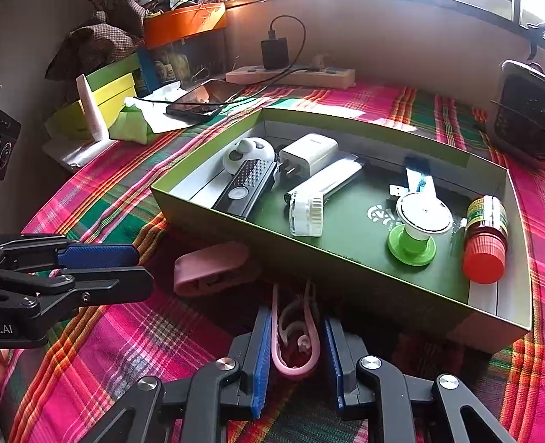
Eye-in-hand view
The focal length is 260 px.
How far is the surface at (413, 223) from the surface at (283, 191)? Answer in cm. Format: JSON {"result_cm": 10.4}
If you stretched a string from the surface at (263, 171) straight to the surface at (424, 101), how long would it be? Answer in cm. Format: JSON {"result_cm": 36.1}
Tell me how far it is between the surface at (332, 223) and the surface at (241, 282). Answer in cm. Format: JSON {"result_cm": 7.5}
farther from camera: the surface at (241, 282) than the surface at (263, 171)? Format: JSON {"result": false}
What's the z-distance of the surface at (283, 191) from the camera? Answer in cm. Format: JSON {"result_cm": 19.9}
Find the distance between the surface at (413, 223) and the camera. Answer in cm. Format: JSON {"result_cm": 12.0}
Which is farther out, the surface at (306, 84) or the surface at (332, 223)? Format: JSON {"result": "surface at (306, 84)"}
